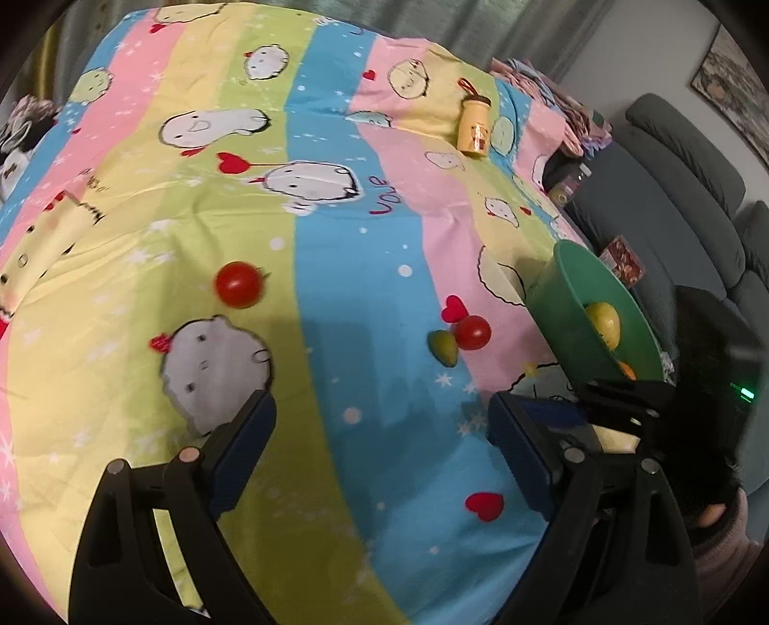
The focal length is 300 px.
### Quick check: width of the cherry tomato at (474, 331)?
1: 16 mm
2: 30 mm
2

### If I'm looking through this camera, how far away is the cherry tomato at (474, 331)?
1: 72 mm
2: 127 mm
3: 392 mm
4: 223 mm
4

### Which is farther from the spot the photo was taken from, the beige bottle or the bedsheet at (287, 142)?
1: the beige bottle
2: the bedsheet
1

